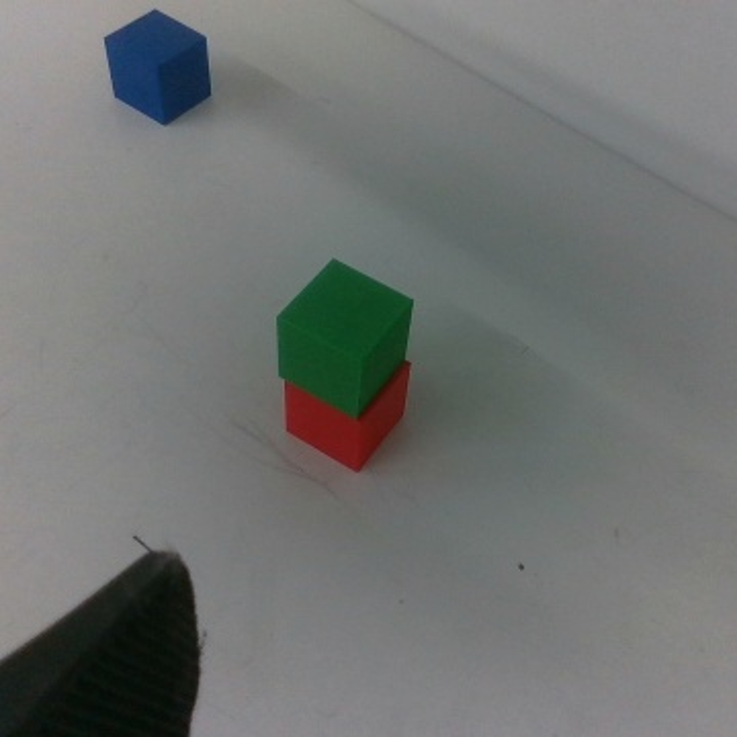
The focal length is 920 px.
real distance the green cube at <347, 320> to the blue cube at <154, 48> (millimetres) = 311
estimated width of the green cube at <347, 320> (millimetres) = 66
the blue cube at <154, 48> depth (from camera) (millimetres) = 642
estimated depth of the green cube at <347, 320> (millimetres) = 453
